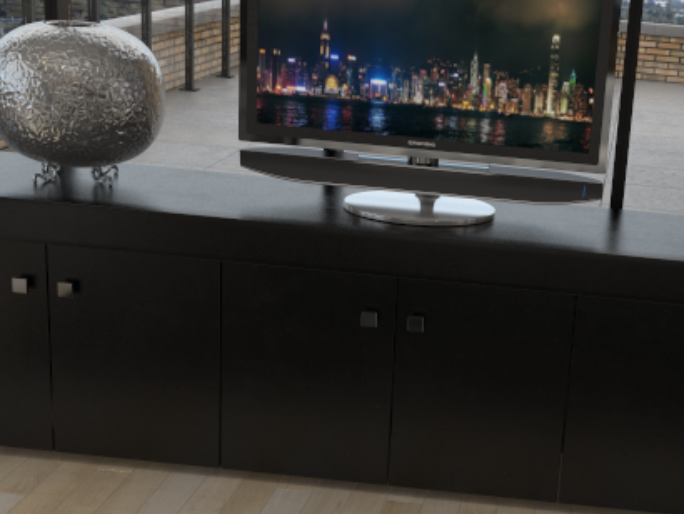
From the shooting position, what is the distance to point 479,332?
3.83m

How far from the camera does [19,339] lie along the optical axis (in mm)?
4085

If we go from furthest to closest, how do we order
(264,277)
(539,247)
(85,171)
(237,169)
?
(237,169) > (85,171) > (264,277) > (539,247)

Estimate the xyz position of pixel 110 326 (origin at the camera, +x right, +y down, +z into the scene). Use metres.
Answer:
(-0.61, 0.19, 4.02)

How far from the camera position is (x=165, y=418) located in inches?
160

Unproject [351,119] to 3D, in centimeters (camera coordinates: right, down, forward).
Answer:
(3, -36, 400)

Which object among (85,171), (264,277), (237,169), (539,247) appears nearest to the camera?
(539,247)

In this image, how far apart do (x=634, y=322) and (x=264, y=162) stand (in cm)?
109

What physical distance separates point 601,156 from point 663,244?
29cm

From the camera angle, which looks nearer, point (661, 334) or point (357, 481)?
point (661, 334)

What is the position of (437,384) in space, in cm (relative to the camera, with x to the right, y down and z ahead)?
(25, 33, 388)

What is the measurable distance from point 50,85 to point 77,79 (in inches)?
2.7

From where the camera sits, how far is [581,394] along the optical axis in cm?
381

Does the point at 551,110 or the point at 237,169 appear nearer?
the point at 551,110

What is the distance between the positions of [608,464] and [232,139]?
5.07 ft

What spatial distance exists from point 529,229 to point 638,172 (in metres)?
0.64

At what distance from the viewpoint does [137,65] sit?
403 centimetres

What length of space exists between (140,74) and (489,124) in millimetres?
915

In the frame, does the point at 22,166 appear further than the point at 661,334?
Yes

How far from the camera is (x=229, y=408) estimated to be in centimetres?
401

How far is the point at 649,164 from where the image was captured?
4.34 metres

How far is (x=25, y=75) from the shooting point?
3.95m

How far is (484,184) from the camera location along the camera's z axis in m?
3.97
